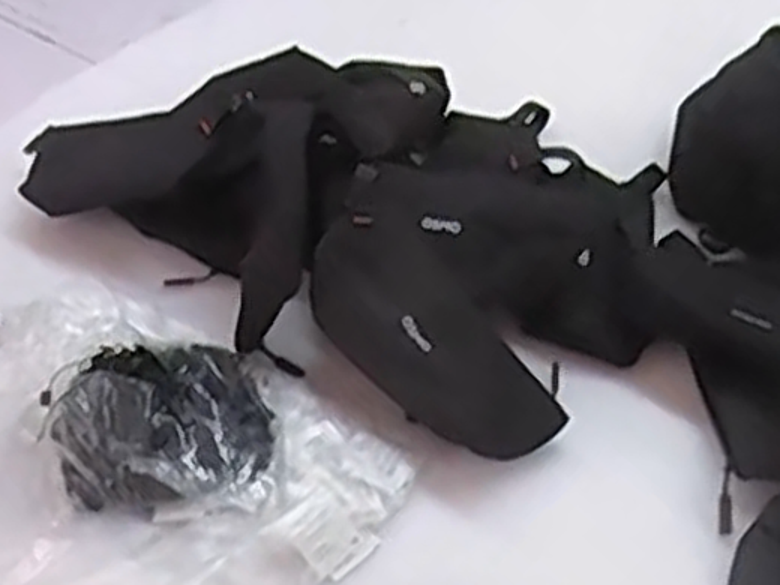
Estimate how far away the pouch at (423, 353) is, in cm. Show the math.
Endpoints: (324, 235), (539, 448)
True size ≈ 20.3 cm
Apparent size = √((539 − 324)² + (448 − 235)²) = 303 px
Focal length ≈ 1070 px
Distance from the camera = focal length × true size / apparent size = 1070 × 20.3 / 303 = 71.7 cm
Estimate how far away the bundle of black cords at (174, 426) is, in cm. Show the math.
Endpoints: (46, 431), (273, 431)
True size ≈ 14.5 cm
Apparent size = 273 − 46 = 227 px
Distance from the camera = focal length × true size / apparent size = 1070 × 14.5 / 227 = 68.3 cm
